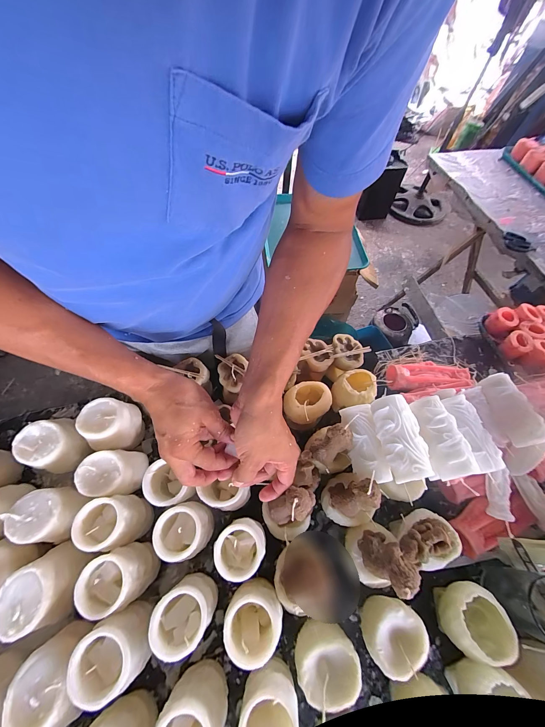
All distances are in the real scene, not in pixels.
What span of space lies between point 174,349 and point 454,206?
3.641 ft

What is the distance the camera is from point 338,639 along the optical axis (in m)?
0.325

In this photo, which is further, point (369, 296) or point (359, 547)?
point (369, 296)

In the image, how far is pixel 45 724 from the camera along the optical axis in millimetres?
258

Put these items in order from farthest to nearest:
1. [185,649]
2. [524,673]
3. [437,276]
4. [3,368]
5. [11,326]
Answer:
1. [437,276]
2. [3,368]
3. [524,673]
4. [185,649]
5. [11,326]

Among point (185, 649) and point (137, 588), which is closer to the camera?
point (185, 649)

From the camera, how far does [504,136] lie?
1.668 metres

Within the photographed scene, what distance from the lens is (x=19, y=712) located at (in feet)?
0.850

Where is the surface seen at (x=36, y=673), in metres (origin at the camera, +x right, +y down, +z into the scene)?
(-0.243, 0.318, 0.275)

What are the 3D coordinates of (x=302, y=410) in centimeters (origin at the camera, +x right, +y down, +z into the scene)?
(4.6, 7.3, 42.1)

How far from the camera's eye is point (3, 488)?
0.380 metres

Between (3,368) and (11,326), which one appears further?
(3,368)

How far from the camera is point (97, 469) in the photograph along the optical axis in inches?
14.63

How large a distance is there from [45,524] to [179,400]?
23.9cm

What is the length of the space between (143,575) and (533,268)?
110.5 cm

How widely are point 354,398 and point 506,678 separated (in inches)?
14.32

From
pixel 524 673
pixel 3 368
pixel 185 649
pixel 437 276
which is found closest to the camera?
pixel 185 649

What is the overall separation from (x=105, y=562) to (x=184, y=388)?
0.791 ft

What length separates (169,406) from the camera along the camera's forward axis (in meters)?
0.299

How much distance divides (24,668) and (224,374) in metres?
0.390

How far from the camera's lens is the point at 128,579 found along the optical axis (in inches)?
12.35

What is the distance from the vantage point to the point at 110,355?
29.2 centimetres

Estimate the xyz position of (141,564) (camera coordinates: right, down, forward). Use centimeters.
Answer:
(-17.0, 25.9, 34.6)
